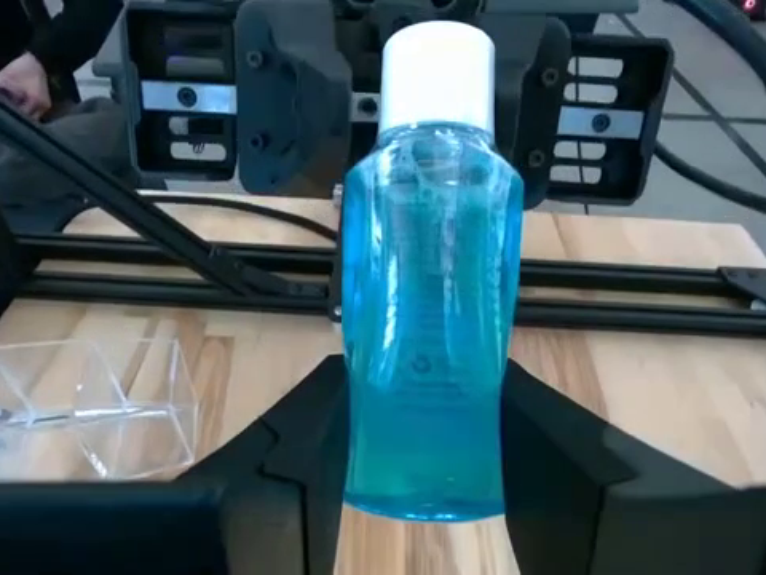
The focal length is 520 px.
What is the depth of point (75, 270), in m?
0.501
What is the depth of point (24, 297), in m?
0.479
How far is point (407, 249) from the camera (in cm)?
9.4
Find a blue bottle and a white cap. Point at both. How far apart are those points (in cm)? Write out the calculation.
Blue bottle: at (433, 194), depth ≈ 9.4 cm
White cap: at (439, 53), depth ≈ 10.1 cm
Offset in the image plane ≈ 2.9 cm
Depth offset = 10.1 - 9.4 = 0.7 cm
Distance = √(offset in the image plane² + depth offset²) = √(2.9² + 0.7²) = 3.0 cm
